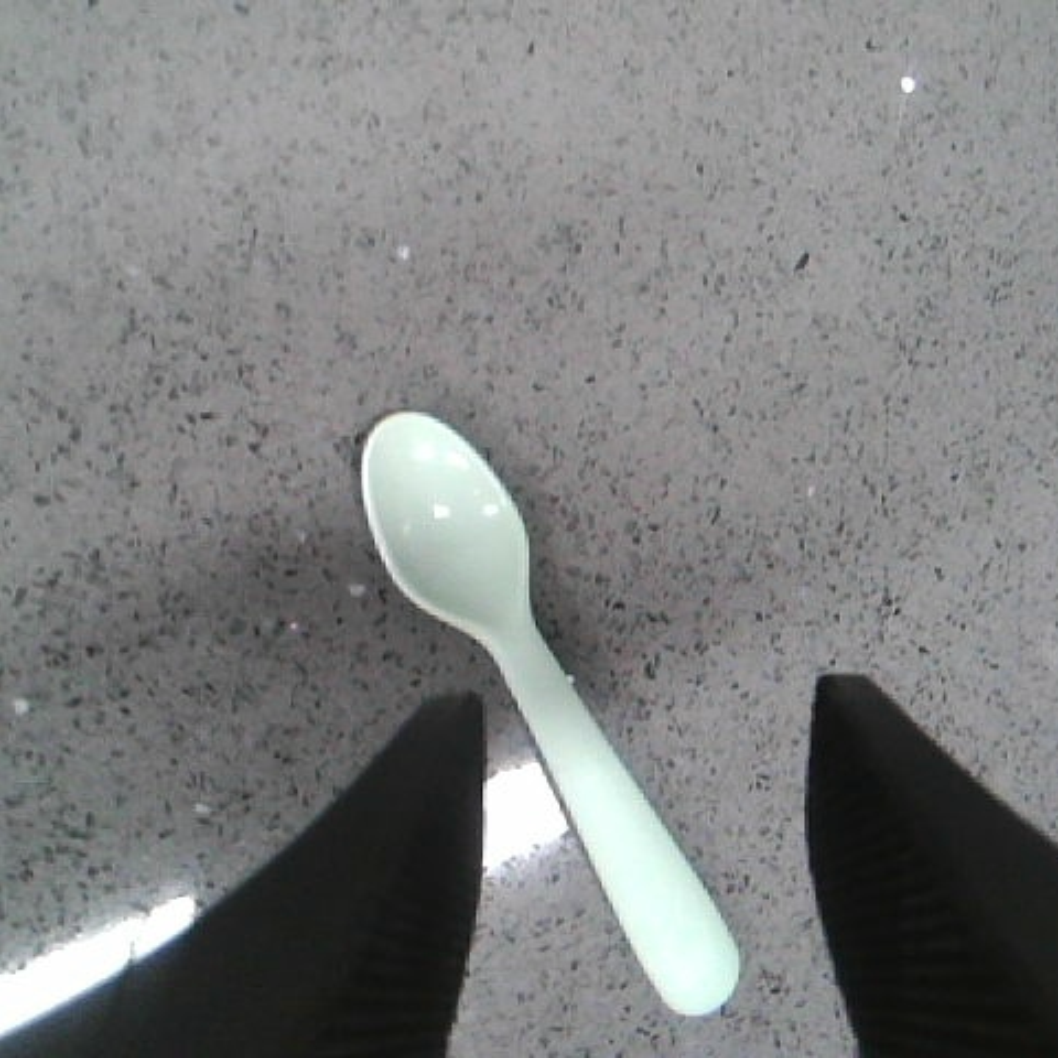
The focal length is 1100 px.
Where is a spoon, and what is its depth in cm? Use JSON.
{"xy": [444, 523], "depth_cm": 25.9}
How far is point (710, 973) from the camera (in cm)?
26.8
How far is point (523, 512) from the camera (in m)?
0.276
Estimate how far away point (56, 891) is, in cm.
23.9
